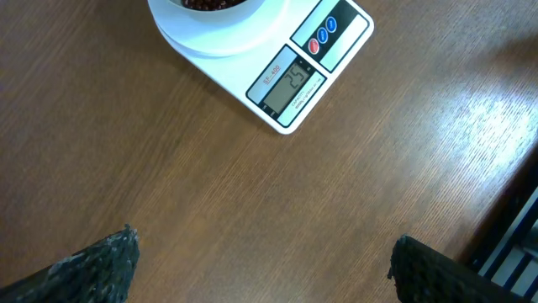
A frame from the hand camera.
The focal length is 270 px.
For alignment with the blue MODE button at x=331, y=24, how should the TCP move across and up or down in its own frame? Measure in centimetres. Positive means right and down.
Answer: 6, -7
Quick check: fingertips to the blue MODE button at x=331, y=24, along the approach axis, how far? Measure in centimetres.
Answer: 24
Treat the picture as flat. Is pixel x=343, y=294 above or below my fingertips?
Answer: below
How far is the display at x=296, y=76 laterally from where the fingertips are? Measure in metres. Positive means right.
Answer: 0.03
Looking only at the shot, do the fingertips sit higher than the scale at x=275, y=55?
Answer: no
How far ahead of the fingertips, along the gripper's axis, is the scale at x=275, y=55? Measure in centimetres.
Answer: 22
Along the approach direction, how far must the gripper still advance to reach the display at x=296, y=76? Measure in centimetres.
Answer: 21
